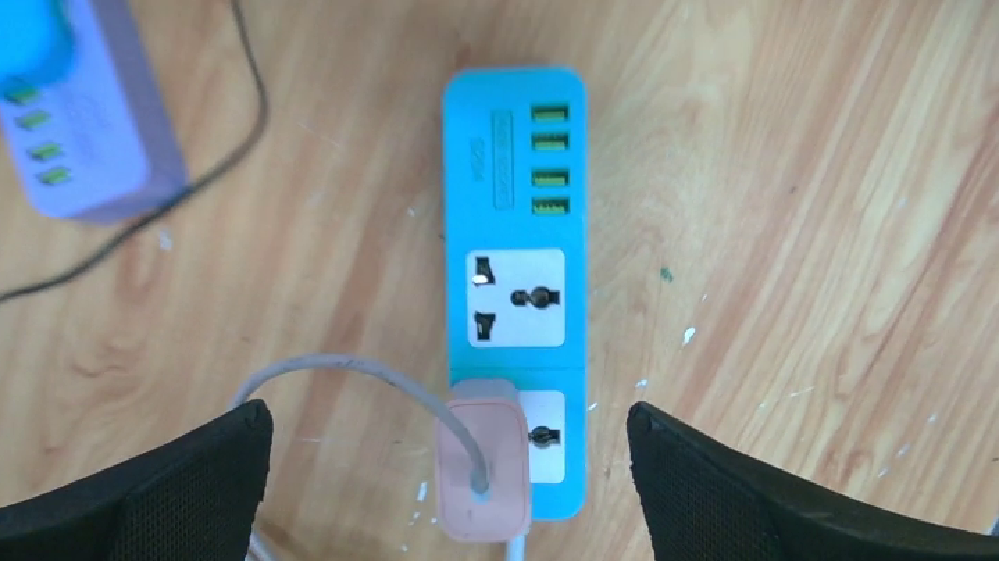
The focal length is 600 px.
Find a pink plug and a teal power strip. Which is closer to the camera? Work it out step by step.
Pink plug: at (484, 518), depth ≈ 17.6 cm
Teal power strip: at (513, 109), depth ≈ 20.3 cm
Comparison: 17.6 < 20.3
Closer to the camera: pink plug
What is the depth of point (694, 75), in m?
0.225
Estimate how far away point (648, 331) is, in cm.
23.7
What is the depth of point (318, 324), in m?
0.250
